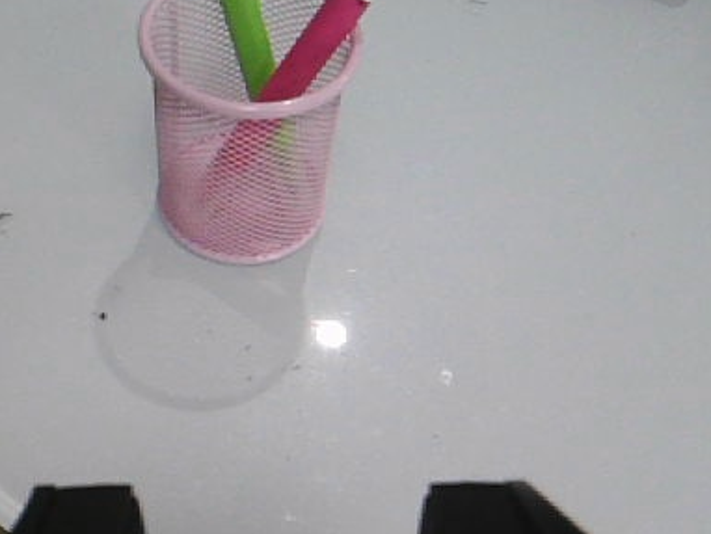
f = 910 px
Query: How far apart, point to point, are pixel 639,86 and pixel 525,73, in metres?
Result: 0.062m
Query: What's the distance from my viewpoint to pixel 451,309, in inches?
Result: 16.5in
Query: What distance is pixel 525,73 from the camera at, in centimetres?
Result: 52.1cm
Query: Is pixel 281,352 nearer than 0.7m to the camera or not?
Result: Yes
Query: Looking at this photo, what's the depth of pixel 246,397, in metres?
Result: 0.376m
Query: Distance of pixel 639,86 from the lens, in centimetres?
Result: 52.6cm
